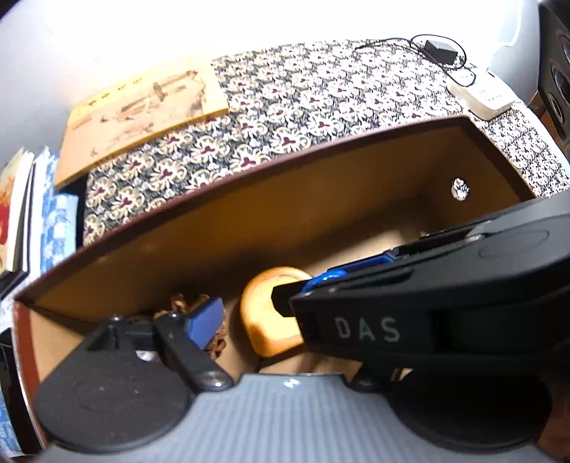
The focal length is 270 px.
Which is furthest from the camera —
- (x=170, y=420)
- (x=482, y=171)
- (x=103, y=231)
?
(x=103, y=231)

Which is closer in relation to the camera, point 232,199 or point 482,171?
point 232,199

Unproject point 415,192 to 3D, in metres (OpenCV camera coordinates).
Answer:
(0.109, -0.040, 0.218)

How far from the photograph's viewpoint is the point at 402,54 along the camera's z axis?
1.241ft

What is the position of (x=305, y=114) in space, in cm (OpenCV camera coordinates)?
(1.3, -14.0, 28.1)

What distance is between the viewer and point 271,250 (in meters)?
0.18

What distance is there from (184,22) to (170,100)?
144 mm

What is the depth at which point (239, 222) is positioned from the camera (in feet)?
0.45

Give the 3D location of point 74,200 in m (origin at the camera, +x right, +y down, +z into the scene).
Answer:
(-0.282, -0.047, 0.252)

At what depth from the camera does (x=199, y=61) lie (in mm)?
315

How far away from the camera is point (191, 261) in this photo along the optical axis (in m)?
0.14

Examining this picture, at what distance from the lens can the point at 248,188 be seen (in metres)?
0.12

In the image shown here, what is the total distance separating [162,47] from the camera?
0.949ft

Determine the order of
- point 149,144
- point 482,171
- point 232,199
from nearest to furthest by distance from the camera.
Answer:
point 232,199 → point 482,171 → point 149,144

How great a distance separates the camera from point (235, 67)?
1.081 feet

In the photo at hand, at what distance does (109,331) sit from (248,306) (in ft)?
0.32

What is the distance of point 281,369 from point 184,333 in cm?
10.9

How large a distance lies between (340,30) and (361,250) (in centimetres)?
42.0

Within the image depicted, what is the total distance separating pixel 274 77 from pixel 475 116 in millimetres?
312

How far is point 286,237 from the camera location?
179 millimetres

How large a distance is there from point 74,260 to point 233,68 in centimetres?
35.3

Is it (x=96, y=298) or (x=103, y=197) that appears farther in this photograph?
(x=103, y=197)

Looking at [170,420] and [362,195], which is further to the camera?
[362,195]
